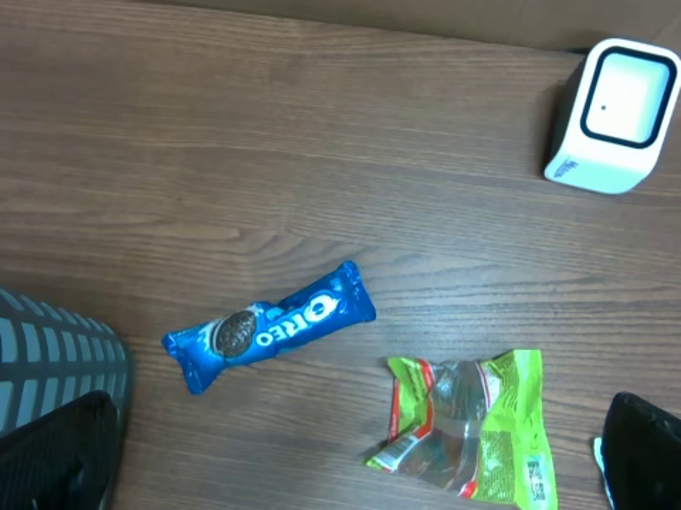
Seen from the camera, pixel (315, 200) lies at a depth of 48cm.
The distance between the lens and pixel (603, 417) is 43cm.
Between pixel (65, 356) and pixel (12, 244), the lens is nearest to pixel (65, 356).
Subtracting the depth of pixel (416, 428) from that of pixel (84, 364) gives -8cm.
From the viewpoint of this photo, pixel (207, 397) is 45cm away.
